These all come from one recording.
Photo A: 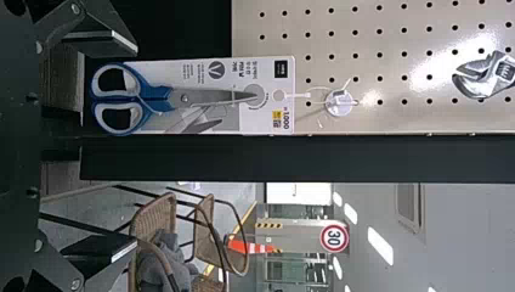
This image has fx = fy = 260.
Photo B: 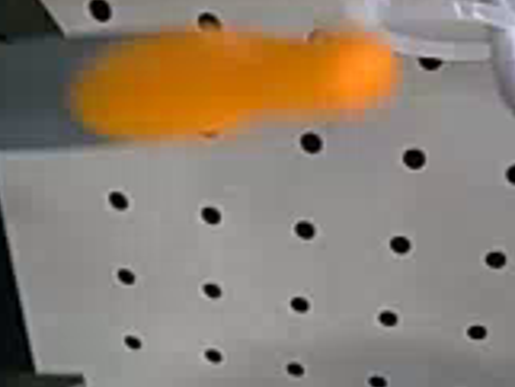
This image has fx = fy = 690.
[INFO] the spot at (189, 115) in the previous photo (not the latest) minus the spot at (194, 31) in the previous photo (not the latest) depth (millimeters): -110
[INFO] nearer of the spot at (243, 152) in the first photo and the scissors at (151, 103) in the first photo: scissors at (151, 103) in the first photo
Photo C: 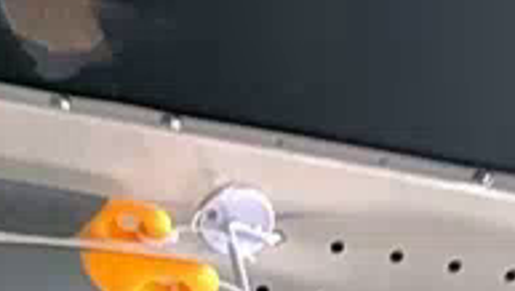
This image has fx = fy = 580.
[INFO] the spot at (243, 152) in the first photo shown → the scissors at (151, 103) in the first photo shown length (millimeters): 152
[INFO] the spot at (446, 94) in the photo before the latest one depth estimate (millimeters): 178
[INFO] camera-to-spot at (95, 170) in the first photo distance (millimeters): 394
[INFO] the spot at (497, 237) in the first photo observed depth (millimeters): 1943
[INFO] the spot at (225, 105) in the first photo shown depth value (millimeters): 253
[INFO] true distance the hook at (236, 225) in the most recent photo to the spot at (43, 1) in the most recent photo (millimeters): 137
